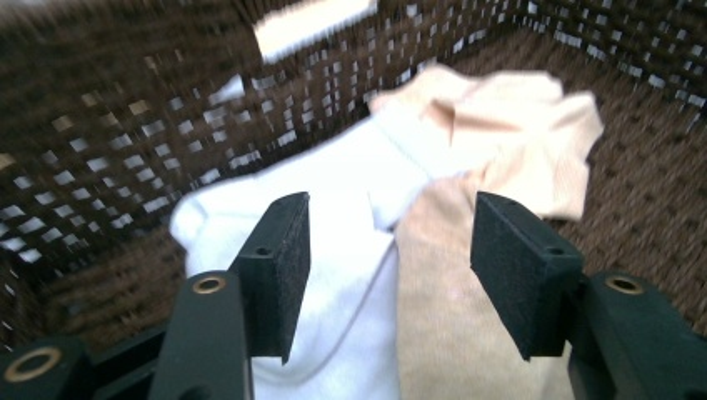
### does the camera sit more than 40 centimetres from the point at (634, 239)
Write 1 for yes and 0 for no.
0

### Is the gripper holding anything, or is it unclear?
The fingers are open over the cloth items and don't appear to be gripping anything, though they may be touching the fabric.

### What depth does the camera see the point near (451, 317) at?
About 14.5 centimetres

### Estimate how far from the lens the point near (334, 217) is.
About 17.4 centimetres

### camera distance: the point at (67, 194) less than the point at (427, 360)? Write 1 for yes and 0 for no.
0

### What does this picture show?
Two black gripper fingers reach into a dark brown woven basket that has pale bluish-white and beige cloth items in it.

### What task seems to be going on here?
The gripper seems to be picking up or placing cloth items in a basket.

